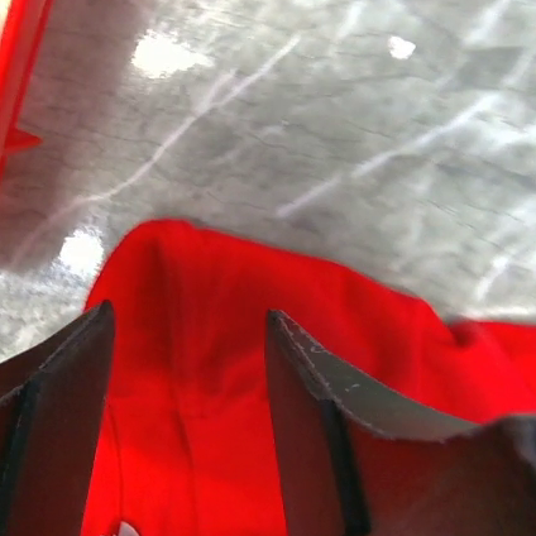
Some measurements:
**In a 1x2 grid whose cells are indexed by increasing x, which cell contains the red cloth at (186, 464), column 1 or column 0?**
column 0

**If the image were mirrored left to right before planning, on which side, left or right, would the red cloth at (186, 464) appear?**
right

